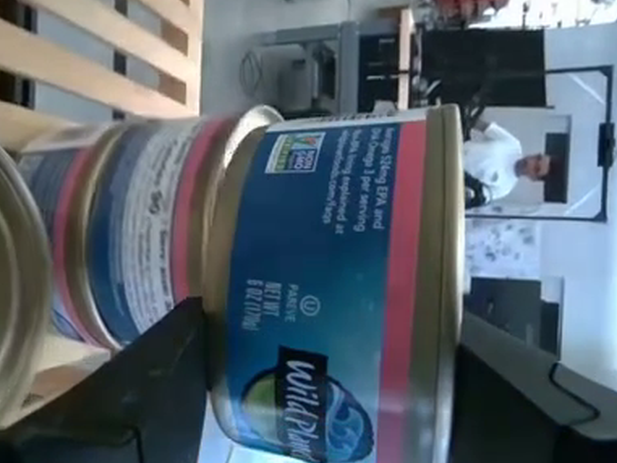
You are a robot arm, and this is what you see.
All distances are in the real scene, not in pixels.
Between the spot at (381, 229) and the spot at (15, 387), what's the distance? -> 10.5 centimeters
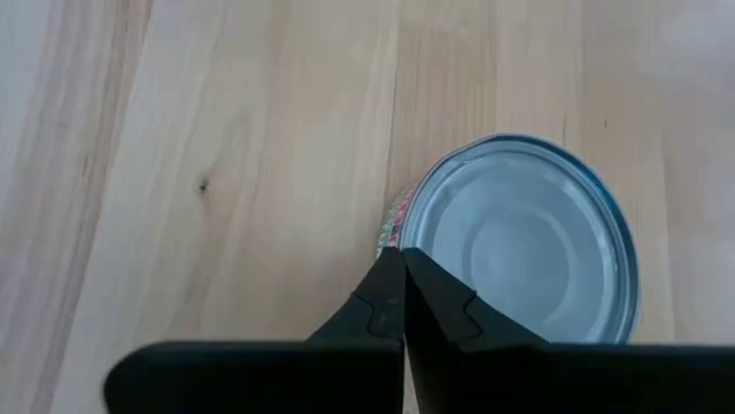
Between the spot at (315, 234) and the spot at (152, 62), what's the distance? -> 7.7 centimeters
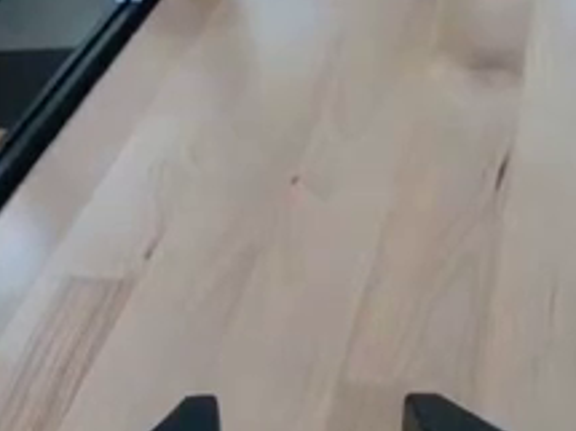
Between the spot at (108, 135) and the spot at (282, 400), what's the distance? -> 21.5 centimeters
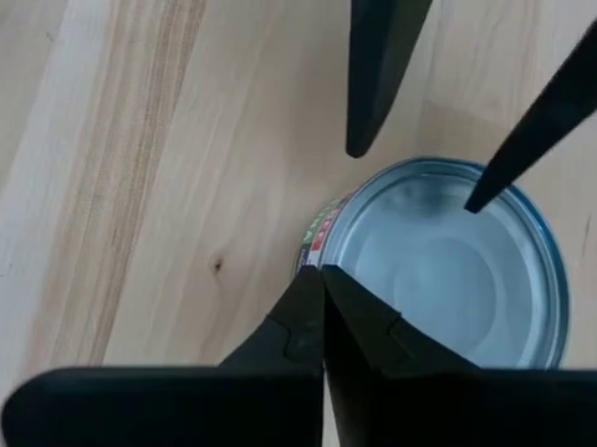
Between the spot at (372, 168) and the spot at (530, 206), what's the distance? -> 5.5 centimeters
